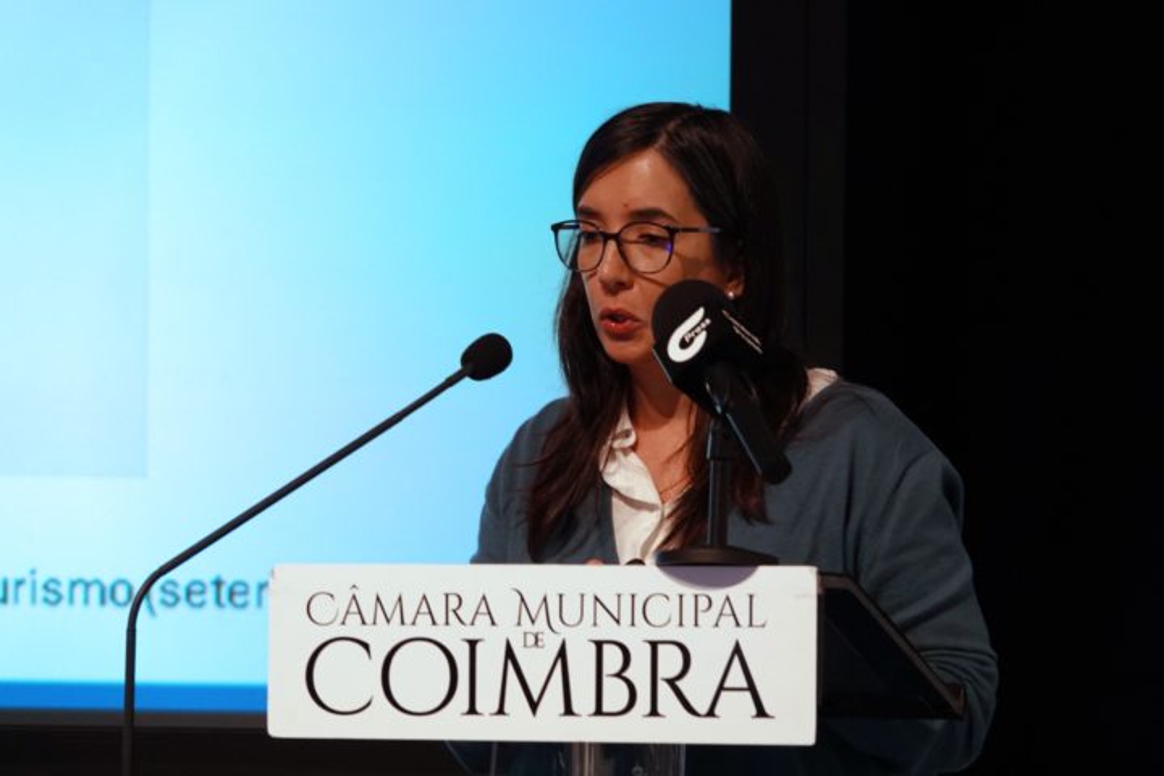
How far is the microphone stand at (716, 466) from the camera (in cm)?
538.0
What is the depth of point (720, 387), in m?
5.341
